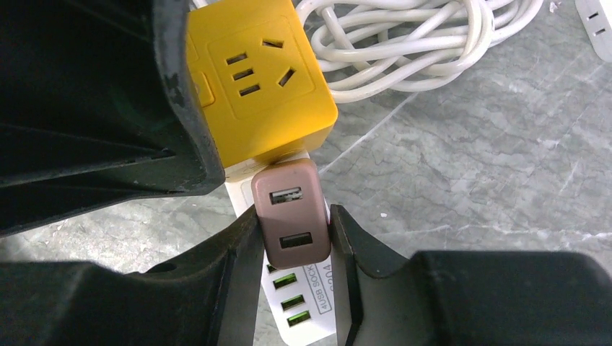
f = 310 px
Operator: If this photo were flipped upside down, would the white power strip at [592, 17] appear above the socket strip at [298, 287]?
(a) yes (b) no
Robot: b
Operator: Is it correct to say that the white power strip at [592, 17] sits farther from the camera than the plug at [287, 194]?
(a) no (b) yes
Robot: b
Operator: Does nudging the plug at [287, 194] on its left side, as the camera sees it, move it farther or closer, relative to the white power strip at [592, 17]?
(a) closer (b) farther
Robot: a
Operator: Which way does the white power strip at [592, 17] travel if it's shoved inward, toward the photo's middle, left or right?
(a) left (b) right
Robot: a
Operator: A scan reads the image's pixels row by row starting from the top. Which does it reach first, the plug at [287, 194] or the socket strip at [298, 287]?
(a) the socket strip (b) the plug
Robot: b
